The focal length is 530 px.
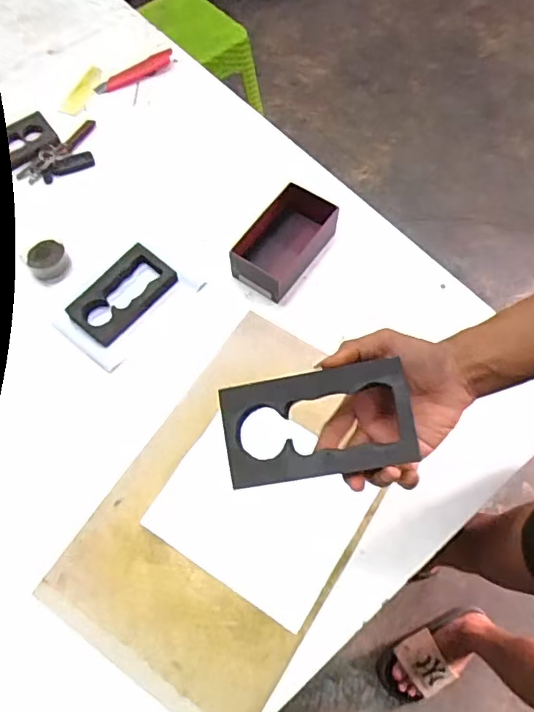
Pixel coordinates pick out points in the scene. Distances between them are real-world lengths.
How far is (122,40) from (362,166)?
1.04m

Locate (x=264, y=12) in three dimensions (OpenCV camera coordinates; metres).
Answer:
(-0.012, -1.596, 2.465)

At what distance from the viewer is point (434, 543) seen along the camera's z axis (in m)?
0.63

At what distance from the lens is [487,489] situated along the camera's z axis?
0.65 meters

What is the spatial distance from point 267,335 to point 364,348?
32.1 cm

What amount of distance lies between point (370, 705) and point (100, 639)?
0.84 m

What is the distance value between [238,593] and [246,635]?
0.04m

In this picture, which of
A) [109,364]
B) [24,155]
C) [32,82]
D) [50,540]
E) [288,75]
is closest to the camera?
[50,540]

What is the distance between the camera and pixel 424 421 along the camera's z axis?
441mm

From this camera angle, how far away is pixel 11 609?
0.64 meters

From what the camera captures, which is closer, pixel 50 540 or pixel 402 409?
pixel 402 409

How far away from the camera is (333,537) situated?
0.64 m

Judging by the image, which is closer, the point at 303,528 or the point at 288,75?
the point at 303,528

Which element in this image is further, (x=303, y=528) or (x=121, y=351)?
(x=121, y=351)

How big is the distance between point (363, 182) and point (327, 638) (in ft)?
5.27

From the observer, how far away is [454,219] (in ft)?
5.68

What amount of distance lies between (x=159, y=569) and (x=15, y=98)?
3.114 ft

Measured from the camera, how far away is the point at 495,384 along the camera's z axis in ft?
1.45

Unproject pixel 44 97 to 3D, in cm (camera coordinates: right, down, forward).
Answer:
(-43.5, -50.6, 104.1)

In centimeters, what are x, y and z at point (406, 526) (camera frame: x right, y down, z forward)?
(16.7, 20.3, 63.4)

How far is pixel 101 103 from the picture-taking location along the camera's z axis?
101.1cm

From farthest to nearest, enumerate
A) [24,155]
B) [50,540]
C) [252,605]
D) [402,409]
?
[24,155]
[50,540]
[252,605]
[402,409]

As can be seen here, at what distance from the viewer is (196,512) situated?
654mm
